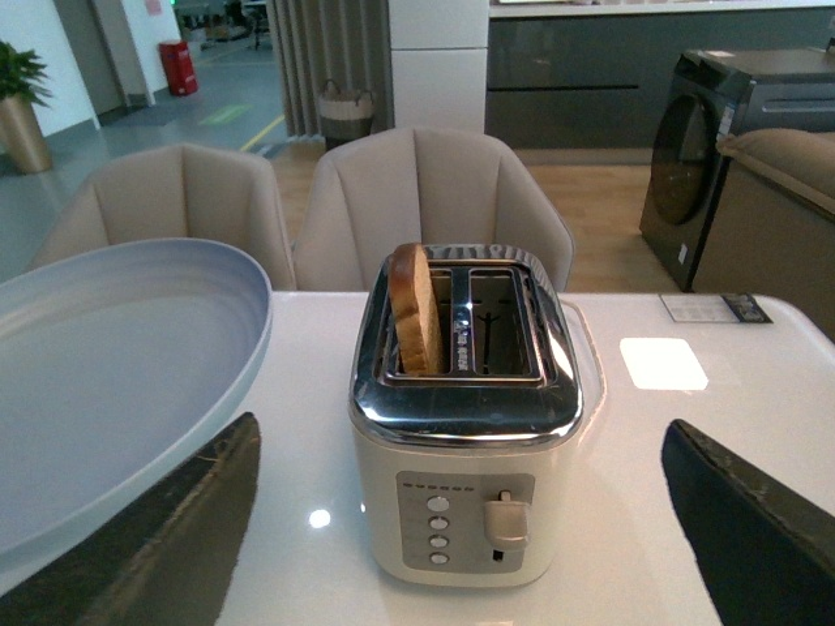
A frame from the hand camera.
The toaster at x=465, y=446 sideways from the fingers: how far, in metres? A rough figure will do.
In the left-right direction, the toaster at x=465, y=446 is displaced from the claw by 0.02 m to the right.
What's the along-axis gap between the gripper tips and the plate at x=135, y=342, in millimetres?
Along where the gripper points, the separation between its tips and the plate at x=135, y=342 is 164 mm.
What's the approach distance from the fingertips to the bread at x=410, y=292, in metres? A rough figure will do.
The axial distance from the jaws to the bread at x=410, y=292 is 0.24 m.
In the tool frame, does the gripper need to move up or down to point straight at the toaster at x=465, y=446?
In the tool frame, the vertical direction toward the toaster at x=465, y=446 is down.
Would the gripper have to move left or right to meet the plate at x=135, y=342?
In this image, the plate at x=135, y=342 sits on the gripper's left.
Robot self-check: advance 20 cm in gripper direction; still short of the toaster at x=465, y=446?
no
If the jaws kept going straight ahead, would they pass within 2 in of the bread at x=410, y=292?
no
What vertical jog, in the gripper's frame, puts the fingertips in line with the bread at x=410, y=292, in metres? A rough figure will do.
In the gripper's frame, the vertical correction needed to align with the bread at x=410, y=292 is 0.09 m down.
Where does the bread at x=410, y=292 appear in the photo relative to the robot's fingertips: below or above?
In the photo, the bread at x=410, y=292 is above the robot's fingertips.
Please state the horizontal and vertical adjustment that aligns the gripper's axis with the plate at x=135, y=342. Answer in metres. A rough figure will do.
The in-plane displacement from the gripper axis to the plate at x=135, y=342 amounts to 0.16 m to the left and 0.08 m down.
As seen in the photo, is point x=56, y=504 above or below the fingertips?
Point x=56, y=504 appears below the fingertips in the photo.
